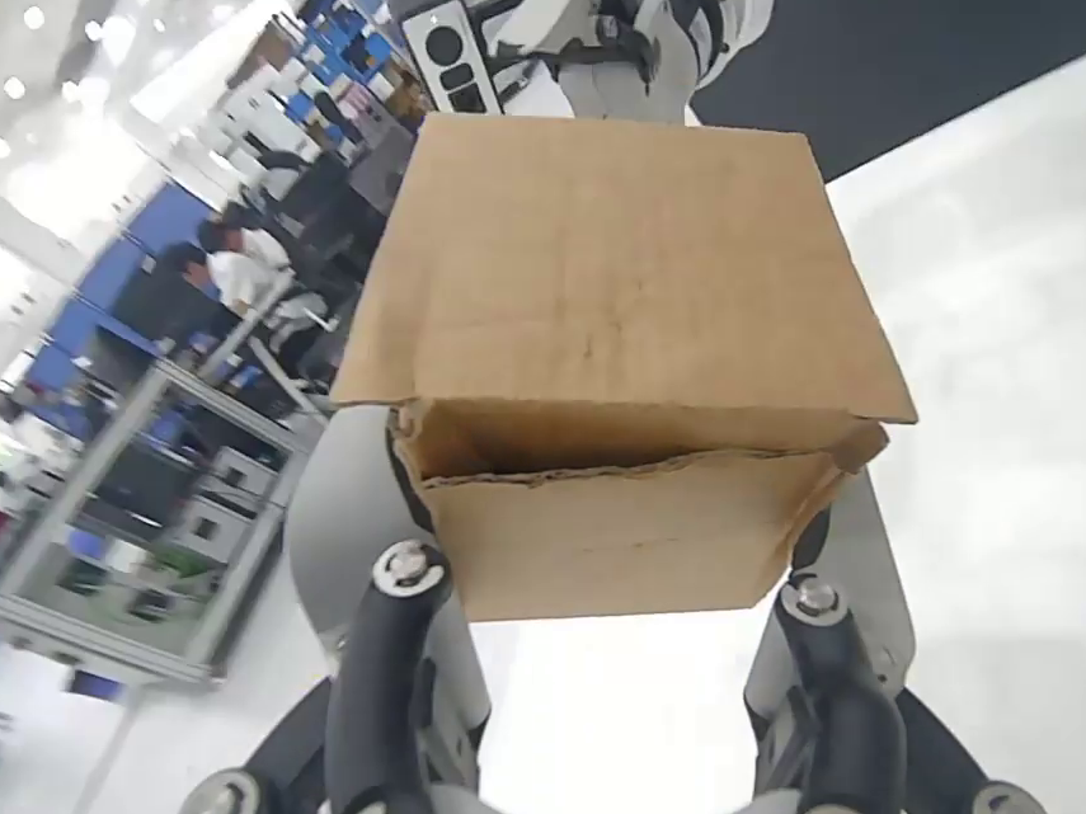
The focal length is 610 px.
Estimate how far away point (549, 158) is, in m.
0.12
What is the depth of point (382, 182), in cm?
415.5
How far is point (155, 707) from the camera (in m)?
2.85
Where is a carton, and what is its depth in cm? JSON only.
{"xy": [607, 302], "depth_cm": 9.8}
